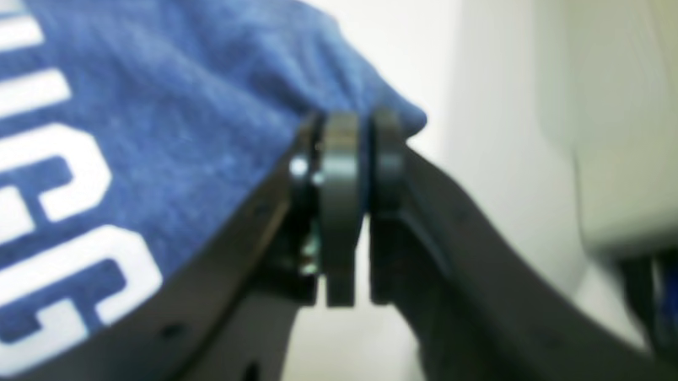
Estimate the camera's range to pixel (494, 256). [mm] A rough figure will do.
Answer:
Close to 70 mm.
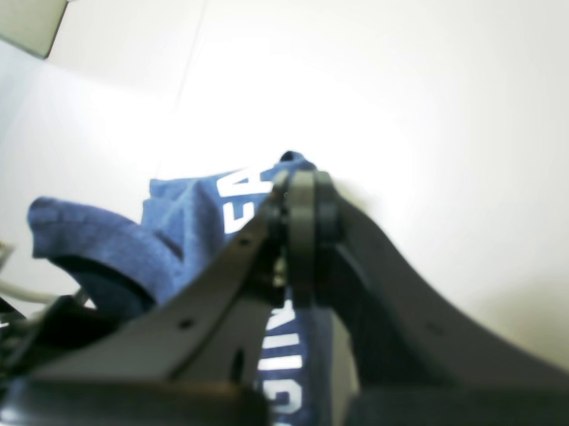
Estimate the camera's range to pixel (2, 133). [mm] A rough figure will do.
Answer:
Close to 544 mm.
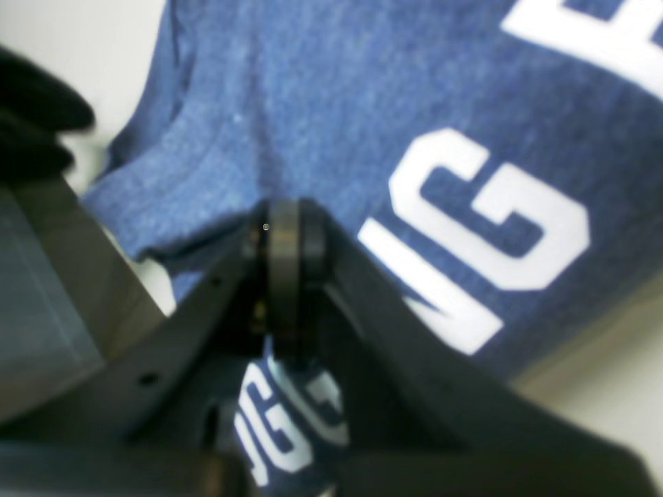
Estimate the camera's range to pixel (168, 338). [mm] A rough figure will do.
Answer:
Close to 65 mm.
